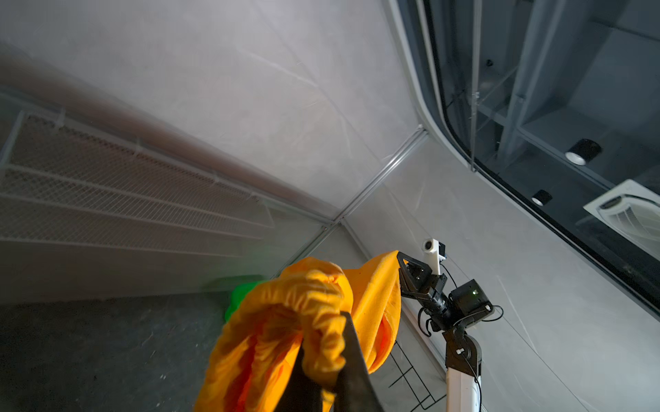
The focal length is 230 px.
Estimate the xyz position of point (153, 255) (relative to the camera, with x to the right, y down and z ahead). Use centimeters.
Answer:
(-46.8, 14.6, 61.5)

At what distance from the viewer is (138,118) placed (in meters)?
0.39

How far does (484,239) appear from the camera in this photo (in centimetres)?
73.4

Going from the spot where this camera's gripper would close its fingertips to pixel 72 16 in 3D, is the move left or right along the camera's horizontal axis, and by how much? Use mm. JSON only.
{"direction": "left", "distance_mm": 313}

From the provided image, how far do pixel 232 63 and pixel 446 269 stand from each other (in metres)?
0.77

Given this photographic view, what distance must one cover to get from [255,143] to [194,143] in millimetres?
125

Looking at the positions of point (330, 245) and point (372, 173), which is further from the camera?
point (330, 245)

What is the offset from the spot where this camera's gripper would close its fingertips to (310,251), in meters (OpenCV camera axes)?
(-0.088, 0.182, 0.962)

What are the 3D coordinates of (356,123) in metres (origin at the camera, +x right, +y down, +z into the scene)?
(0.081, -0.202, 0.683)

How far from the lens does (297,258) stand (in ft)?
3.54

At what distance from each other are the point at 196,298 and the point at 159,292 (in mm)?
113

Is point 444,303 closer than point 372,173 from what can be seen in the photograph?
Yes

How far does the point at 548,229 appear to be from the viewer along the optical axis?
0.66 m

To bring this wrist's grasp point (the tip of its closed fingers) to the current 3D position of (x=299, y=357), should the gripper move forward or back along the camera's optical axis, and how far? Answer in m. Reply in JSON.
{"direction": "back", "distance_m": 0.022}

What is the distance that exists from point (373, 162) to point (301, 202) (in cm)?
30.7

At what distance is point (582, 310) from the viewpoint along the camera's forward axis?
58.6 cm

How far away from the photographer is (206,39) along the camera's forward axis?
0.36 m

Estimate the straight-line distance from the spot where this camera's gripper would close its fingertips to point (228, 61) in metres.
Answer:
0.44

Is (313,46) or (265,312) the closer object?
(265,312)

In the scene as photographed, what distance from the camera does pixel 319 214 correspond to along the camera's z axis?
0.92 metres

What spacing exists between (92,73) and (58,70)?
0.109 ft

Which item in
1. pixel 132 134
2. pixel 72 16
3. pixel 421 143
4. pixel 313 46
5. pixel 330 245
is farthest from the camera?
pixel 330 245

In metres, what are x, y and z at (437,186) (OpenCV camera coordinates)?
(0.396, -0.037, 0.850)

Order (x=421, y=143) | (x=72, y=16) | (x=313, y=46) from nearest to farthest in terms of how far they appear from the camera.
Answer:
1. (x=72, y=16)
2. (x=313, y=46)
3. (x=421, y=143)

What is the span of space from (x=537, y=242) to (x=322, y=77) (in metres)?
0.73

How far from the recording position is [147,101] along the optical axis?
0.38 meters

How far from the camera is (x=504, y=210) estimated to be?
2.377 ft
